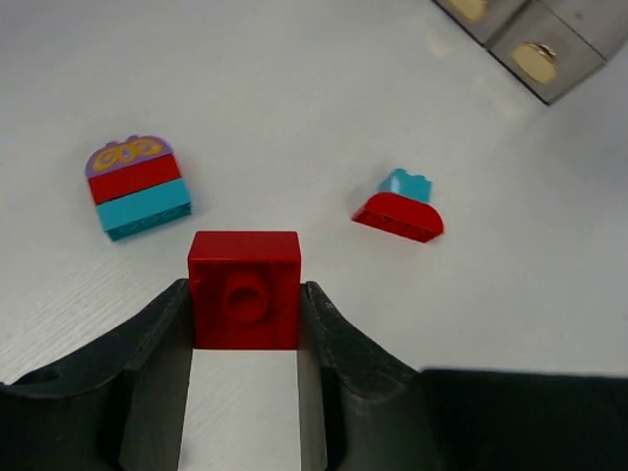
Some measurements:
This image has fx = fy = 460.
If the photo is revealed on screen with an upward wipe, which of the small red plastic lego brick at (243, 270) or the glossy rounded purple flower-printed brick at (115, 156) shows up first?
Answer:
The small red plastic lego brick.
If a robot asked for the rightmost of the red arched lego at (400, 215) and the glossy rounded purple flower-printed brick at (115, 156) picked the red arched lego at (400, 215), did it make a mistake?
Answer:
No.
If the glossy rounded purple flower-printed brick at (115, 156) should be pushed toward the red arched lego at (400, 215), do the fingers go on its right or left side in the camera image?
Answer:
Left.
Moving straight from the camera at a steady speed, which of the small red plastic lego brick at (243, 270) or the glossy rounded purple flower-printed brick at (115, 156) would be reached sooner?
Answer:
The small red plastic lego brick.
